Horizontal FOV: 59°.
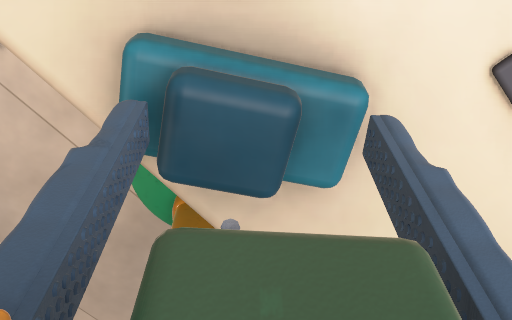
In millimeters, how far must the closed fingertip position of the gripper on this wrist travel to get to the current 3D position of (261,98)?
13

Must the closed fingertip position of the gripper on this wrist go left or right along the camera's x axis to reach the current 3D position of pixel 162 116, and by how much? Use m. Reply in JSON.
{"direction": "left", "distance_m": 0.039}

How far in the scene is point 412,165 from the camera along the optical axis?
132 mm

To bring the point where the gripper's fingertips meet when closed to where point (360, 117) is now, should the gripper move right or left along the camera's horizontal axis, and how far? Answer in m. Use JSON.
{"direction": "right", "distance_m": 0.045}

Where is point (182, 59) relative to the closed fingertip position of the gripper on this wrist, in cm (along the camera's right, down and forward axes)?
(-3.1, -3.0, 1.8)

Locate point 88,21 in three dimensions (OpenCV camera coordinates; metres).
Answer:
(-0.075, -0.062, 0.201)

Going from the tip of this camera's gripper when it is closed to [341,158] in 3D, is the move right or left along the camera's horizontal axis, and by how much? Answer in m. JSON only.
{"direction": "right", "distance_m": 0.039}

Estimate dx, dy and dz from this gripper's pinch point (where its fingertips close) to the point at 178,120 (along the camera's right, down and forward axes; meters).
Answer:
(-0.031, -0.003, 0.006)

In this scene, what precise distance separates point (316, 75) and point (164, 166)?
7.6cm

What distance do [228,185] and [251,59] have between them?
0.182 ft

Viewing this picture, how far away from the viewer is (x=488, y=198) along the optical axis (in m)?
0.25

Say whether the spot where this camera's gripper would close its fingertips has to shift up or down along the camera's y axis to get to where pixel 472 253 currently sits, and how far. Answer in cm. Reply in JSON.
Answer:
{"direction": "down", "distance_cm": 3.2}

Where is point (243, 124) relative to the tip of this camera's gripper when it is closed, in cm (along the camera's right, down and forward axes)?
(-0.6, -0.2, 0.7)

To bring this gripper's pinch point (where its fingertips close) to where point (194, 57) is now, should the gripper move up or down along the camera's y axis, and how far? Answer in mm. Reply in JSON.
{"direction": "up", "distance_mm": 31}

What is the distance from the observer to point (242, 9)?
0.20 meters

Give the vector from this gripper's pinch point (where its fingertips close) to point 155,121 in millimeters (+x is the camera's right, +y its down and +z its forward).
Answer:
(-45, -5, 31)

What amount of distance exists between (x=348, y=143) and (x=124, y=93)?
4.00 inches

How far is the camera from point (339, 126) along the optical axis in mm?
200

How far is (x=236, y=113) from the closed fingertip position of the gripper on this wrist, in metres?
0.01

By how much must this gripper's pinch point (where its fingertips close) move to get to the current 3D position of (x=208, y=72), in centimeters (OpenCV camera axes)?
(-2.0, -2.3, 0.9)
